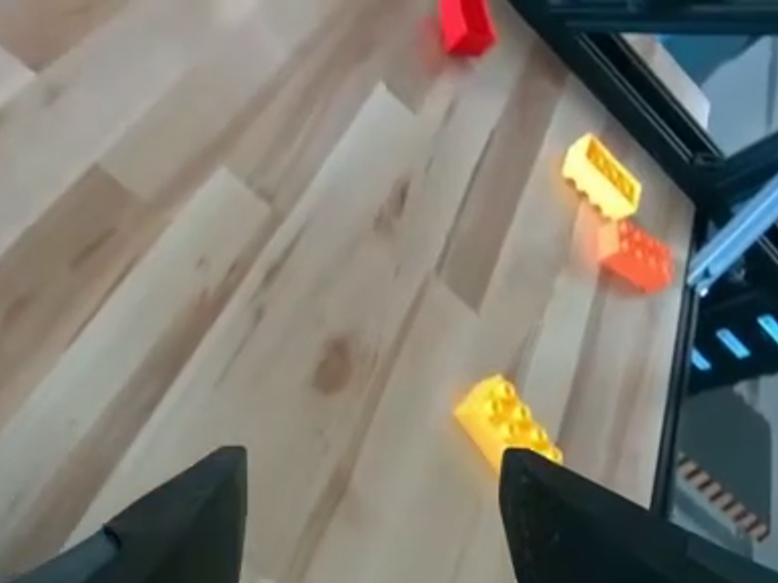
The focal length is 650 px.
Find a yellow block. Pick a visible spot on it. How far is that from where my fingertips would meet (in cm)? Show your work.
Where the fingertips would meet: at (386, 482), depth ≈ 11.0 cm
Yellow block: at (493, 415), depth ≈ 35.8 cm
Forward = object depth − fingertip depth = 35.8 − 11.0 = 24.8 cm
Right of the fingertips ≈ 8.2 cm
Down from the fingertips ≈ 0.7 cm
Total distance = √(forward² + right² + down²) = √(24.8² + 8.2² + 0.7²) = 26.1 cm
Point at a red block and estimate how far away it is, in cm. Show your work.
Pixel: (632, 252)
Opposite edges: (622, 276), (649, 233)
Size in the image = √((649 − 622)² + (276 − 233)²) = 51 px
Actual size ≈ 4.0 cm
Depth = focal length × actual size ÷ size in the image = 650 × 4.0 ÷ 51 = 51.0 cm
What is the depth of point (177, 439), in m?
0.277
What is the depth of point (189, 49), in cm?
34.6
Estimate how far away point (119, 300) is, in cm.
28.2
